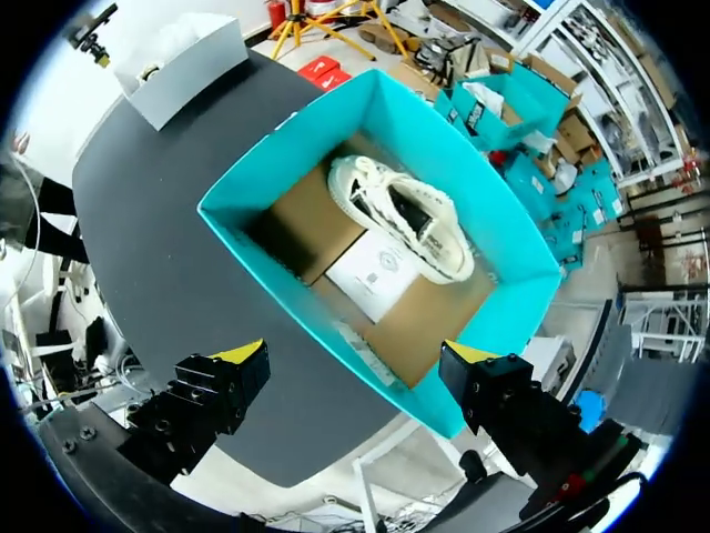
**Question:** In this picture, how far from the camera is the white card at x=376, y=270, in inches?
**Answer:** 14.7

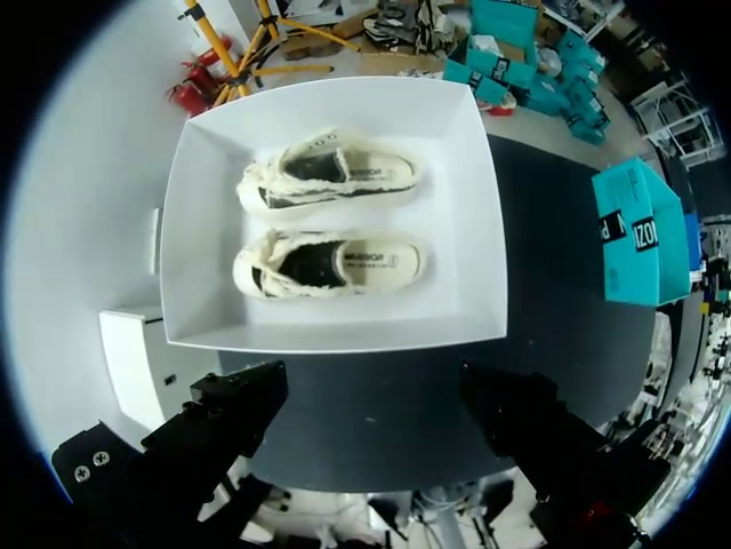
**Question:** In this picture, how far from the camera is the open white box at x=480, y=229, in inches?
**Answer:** 10.2

